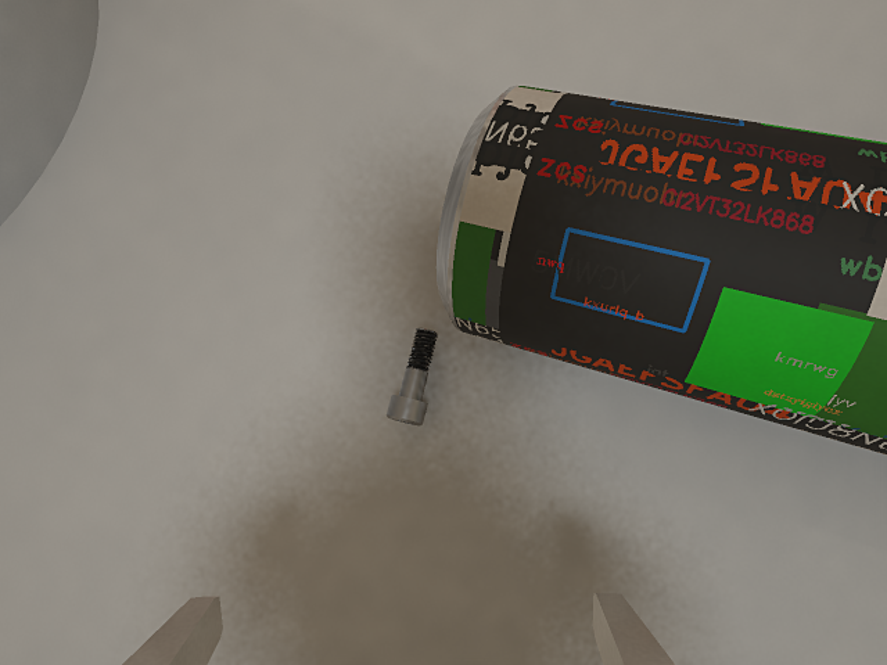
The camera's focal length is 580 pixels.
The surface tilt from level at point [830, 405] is 64°.
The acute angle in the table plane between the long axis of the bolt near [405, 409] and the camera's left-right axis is 76°.
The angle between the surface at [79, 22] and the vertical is 6°.
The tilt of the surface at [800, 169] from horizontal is 18°.
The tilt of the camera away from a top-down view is 19°.
